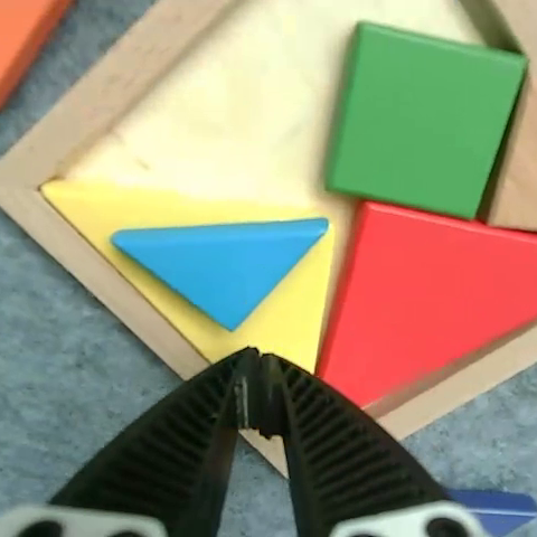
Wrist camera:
If a cover slid in from the right edge of the image, would the green square be hidden after or before the small blue triangle at (222, 263)?
=> before
Which way, right or left, should the view swing so the shot moves off the yellow triangle at (294, 308) and onto the red triangle at (451, 291)?
=> right
As a diptych made by cutting this image in two, which panel omits the red triangle at (451, 291), left or right?
=> left
Using the usual image convention with the origin at the top-left corner, which has a smaller row index: the green square or the small blue triangle at (222, 263)?
=> the green square
Taking image rows numbered from the top, is the row of the small blue triangle at (222, 263) minus the row of the green square negative or positive?
=> positive
To bring the yellow triangle at (294, 308) into the middle of the view after focusing on the green square, should I tell the operator to pan right or left?
=> left
